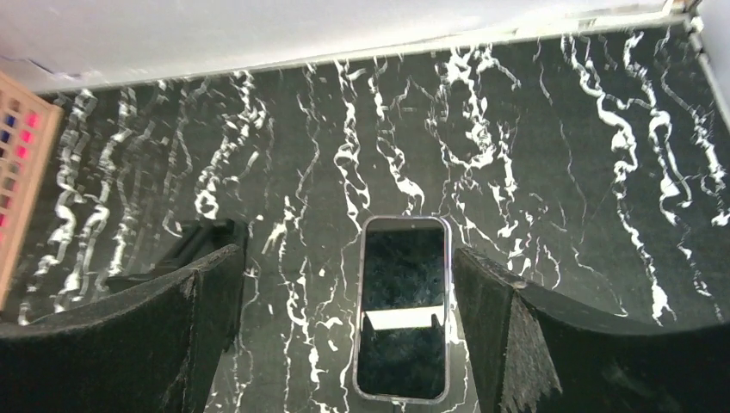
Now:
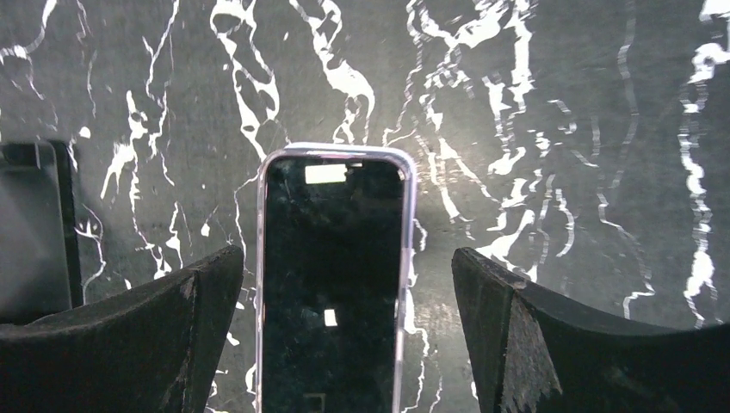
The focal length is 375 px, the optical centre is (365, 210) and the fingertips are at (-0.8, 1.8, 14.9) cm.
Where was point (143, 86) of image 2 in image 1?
[294, 193]
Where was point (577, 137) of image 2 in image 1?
[550, 214]
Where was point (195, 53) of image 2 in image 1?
[324, 176]
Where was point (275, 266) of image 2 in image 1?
[369, 280]
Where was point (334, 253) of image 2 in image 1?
[405, 272]
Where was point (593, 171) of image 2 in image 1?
[565, 234]
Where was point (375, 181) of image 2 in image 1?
[427, 231]
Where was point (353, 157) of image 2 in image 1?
[414, 219]
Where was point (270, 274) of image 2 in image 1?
[366, 286]
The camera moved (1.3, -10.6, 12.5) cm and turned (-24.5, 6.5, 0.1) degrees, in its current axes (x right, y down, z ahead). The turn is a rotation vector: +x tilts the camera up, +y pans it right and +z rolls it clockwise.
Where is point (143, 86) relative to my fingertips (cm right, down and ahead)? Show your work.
Match in image 1: (294, 193)
Lens distortion: small
Corrected for the turn = (294, 193) rotated by (24.5, -6.5, -0.1) degrees = (236, 15)
Disparity in x = 236 − 143 = 93 px
Pixels from centre = 236 − 365 = -129 px
Depth = (focal length × move right − pixels from centre × move ahead) ÷ disparity = (375 × 1.3 − (-129) × 12.5) ÷ 93 = (487.5 − (-1612.5)) ÷ 93 = 2100 ÷ 93 = 22.6 cm
Right of the camera ≈ -13.6 cm
Down from the camera ≈ -7.6 cm
From the fingertips = (right, down, depth) − fingertips = (-13.6, -7.6, 22.6) − (-0.8, 1.8, 14.9) = (-12.8, -9.4, 7.7) cm
Between the fingers? no
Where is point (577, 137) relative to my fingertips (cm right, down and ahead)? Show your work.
Match in image 1: (550, 214)
Lens distortion: small
Corrected for the turn = (550, 214) rotated by (24.5, -6.5, -0.1) degrees = (513, 48)
Disparity in y = 48 − 137 = -89 px
Pixels from centre = 48 − 210 = -162 px
Depth = (focal length × move down − pixels from centre × move ahead) ÷ disparity = (375 × (-10.6) − (-162) × 12.5) ÷ (-89) = (-3975 − (-2025)) ÷ (-89) = -1950 ÷ (-89) = 21.9 cm
Right of the camera ≈ 12.5 cm
Down from the camera ≈ -4.3 cm
From the fingertips = (right, down, depth) − fingertips = (12.5, -4.3, 21.9) − (-0.8, 1.8, 14.9) = (13.3, -6.1, 7.0) cm
Between the fingers? no
